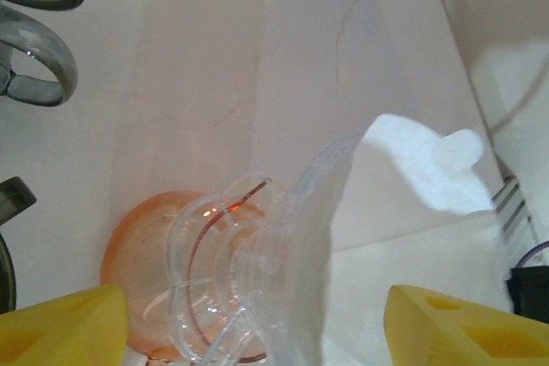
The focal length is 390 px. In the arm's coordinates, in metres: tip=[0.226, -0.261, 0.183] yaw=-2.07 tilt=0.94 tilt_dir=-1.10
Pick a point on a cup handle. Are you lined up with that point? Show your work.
Cup handle: pixel (10, 197)
Going straight down, the gripper lands at: (81, 288)
Offset right in the picture ≈ -0.048 m
Offset up in the picture ≈ 0.035 m
Picture right, in the arm's axes = (cos(yaw), sin(yaw)) = (cos(-2.07), sin(-2.07)) = (-0.479, -0.878)
Picture up, in the arm's axes = (-sin(yaw), cos(yaw)) = (0.878, -0.479)
Move = offset right * picture right + offset up * picture up = -0.048 * (-0.479, -0.878) + 0.035 * (0.878, -0.479) = (0.054, 0.025) m
New position = tip + move = (0.226, -0.261) + (0.054, 0.025) = (0.280, -0.236) m
Length of the move = sqrt(0.054^2 + 0.025^2) = 0.060 m
Lined up (within 0.02 m)? 0.060 >= 0.02, so no
